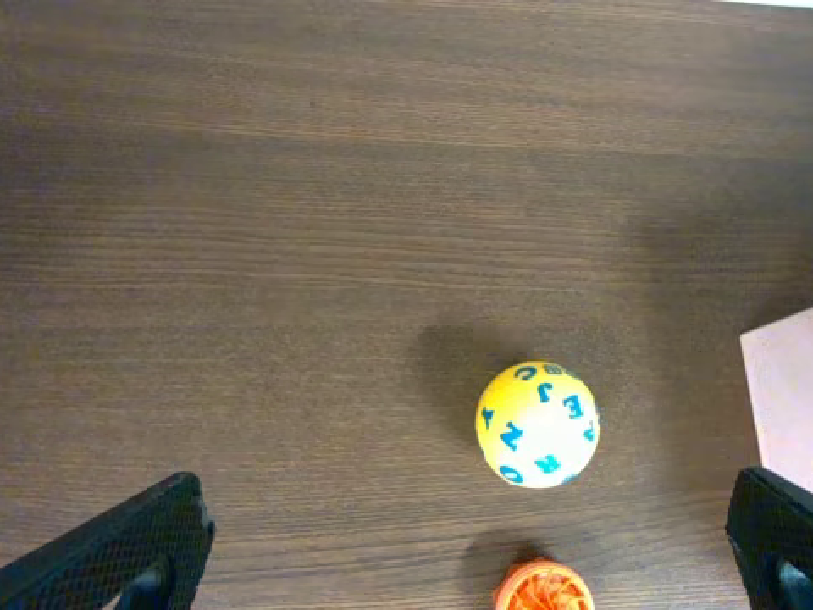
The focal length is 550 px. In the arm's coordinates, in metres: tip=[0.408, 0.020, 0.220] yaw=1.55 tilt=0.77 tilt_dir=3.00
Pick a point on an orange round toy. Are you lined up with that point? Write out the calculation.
Orange round toy: at (542, 585)
Where the gripper would land if it went straight down: (424, 486)
Gap right in the image ≈ 0.063 m
Gap up in the image ≈ -0.050 m
Image right, in the arm's axes = (cos(yaw), sin(yaw)) = (cos(1.55), sin(1.55)) = (0.021, 1.000)
Image up, in the arm's axes = (-sin(yaw), cos(yaw)) = (-1.000, 0.021)
Move = gap right · image right + gap up · image up = 0.063 · (0.021, 1.000) + (-0.050) · (-1.000, 0.021) = (0.051, 0.062) m
New position = tip + move = (0.408, 0.020) + (0.051, 0.062) = (0.459, 0.082) m
Distance to move = √(0.051² + 0.062²) = 0.080 m
Lined up (within 0.02 m)? 0.080 ≥ 0.02, so no
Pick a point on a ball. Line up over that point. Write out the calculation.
Ball: at (537, 415)
Where the gripper would land if it went straight down: (424, 486)
Gap right in the image ≈ 0.052 m
Gap up in the image ≈ 0.034 m
Image right, in the arm's axes = (cos(yaw), sin(yaw)) = (cos(1.55), sin(1.55)) = (0.021, 1.000)
Image up, in the arm's axes = (-sin(yaw), cos(yaw)) = (-1.000, 0.021)
Move = gap right · image right + gap up · image up = 0.052 · (0.021, 1.000) + 0.034 · (-1.000, 0.021) = (-0.033, 0.053) m
New position = tip + move = (0.408, 0.020) + (-0.033, 0.053) = (0.375, 0.073) m
Distance to move = √((-0.033)² + 0.053²) = 0.062 m
Lined up before the move (within 0.02 m)? 0.062 ≥ 0.02, so no
